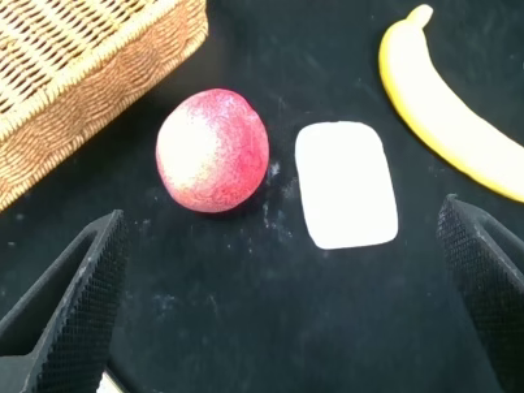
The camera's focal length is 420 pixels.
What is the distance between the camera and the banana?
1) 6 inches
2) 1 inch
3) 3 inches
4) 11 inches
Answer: 4)
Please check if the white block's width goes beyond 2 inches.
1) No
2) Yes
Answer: 2)
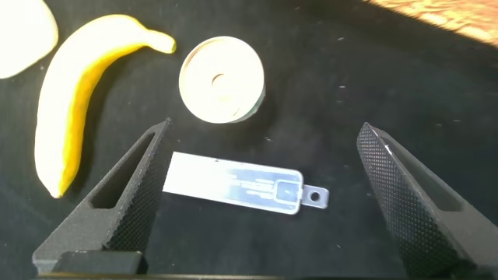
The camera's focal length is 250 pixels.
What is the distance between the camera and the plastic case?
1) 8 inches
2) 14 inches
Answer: 1)
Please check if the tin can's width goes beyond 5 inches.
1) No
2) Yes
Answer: 1)
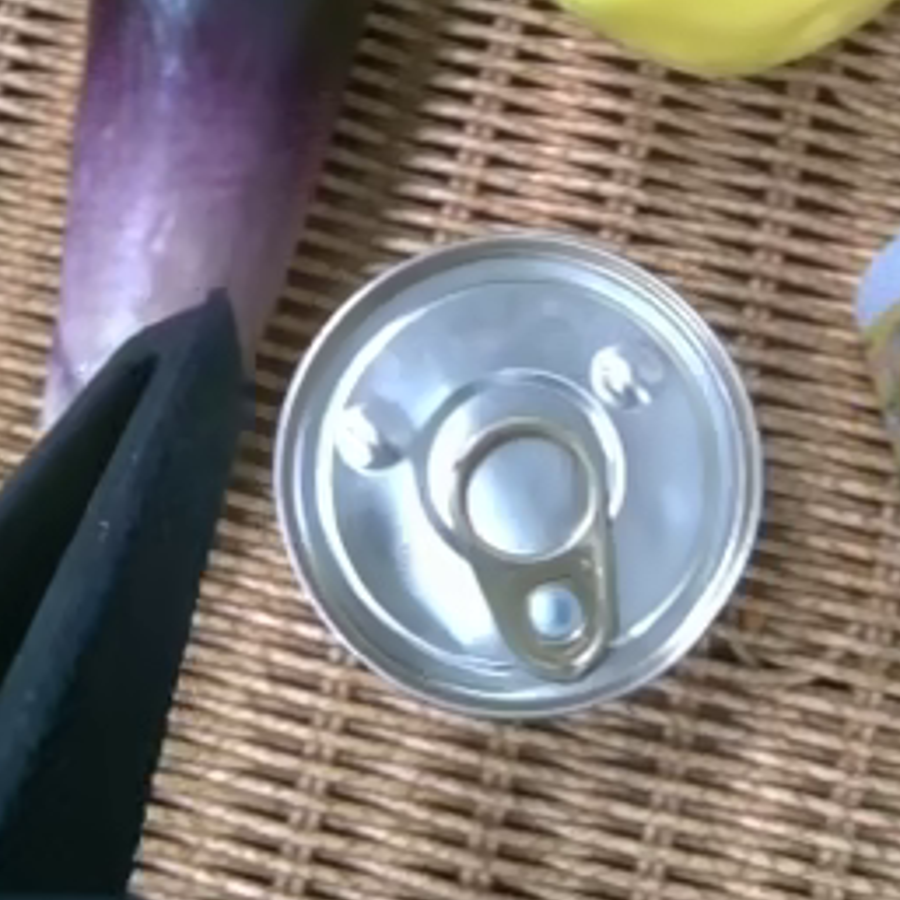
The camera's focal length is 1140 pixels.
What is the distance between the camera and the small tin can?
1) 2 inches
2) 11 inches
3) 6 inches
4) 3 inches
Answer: 3)
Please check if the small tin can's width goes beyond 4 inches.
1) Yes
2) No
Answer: 2)
